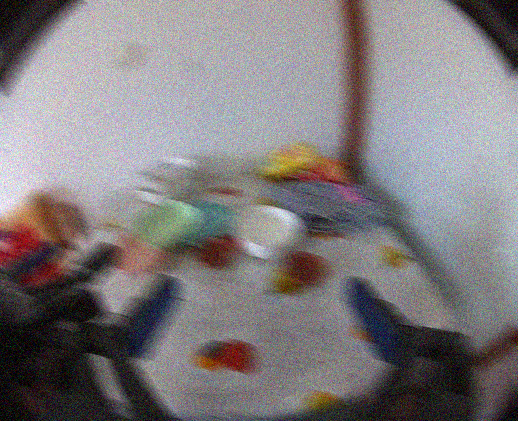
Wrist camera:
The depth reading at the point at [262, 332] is 270 mm.
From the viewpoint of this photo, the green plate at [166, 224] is 438 mm away.
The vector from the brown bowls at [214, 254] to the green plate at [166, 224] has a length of 150 mm.
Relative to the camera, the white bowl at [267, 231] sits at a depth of 431 mm.
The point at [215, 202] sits 507 mm from the camera.
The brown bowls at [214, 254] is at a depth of 392 mm.
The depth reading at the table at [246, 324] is 282 mm.
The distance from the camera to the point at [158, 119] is 561 mm.
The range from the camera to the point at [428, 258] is 421 mm.
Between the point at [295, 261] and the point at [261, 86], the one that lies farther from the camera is the point at [261, 86].
